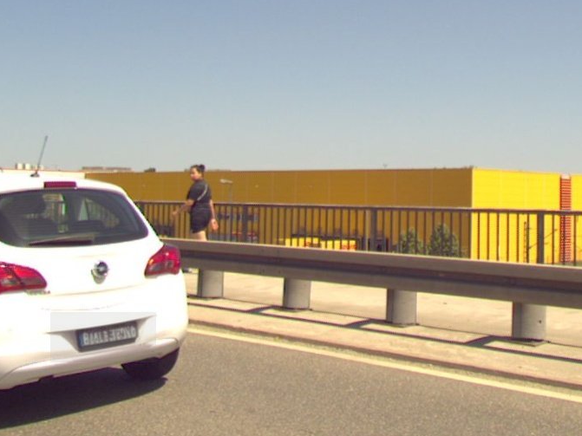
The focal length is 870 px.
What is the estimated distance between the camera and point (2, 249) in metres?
4.93

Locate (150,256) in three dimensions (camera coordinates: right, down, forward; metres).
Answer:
(-0.77, 0.20, 4.87)

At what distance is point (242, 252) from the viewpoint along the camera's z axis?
5.58 m

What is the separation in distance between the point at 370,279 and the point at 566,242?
302 centimetres

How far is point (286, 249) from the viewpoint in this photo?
8360 mm

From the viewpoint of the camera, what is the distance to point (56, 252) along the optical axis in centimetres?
465

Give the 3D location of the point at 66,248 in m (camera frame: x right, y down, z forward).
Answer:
(-1.17, 0.15, 4.68)

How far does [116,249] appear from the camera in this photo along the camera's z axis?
4753 mm

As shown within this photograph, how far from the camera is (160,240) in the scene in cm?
492

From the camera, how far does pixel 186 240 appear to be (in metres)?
5.19

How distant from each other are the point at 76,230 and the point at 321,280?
361 cm

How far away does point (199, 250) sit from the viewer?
5.14 metres

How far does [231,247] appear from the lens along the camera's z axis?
212 inches

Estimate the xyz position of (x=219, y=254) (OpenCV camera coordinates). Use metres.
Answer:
(-0.41, 0.21, 5.21)
